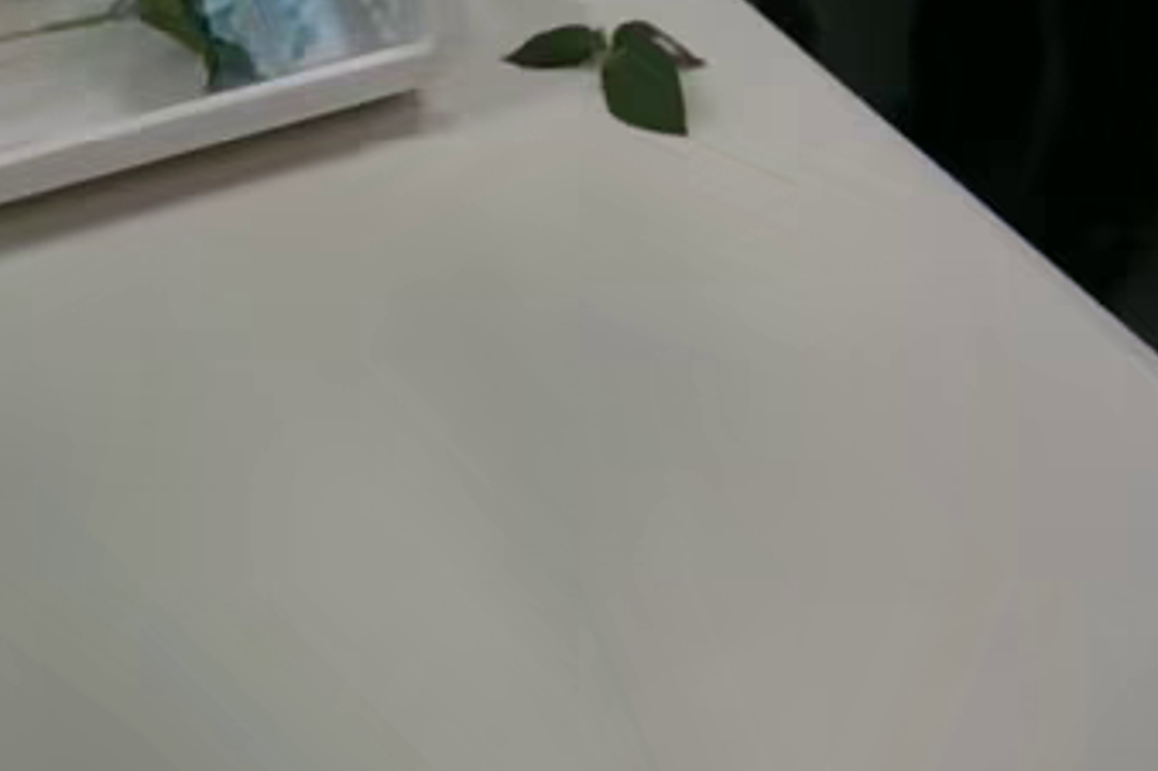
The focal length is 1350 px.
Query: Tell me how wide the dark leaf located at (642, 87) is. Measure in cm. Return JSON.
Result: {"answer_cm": 4.3}
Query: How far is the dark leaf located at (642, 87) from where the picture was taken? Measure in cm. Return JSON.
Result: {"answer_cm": 72.4}
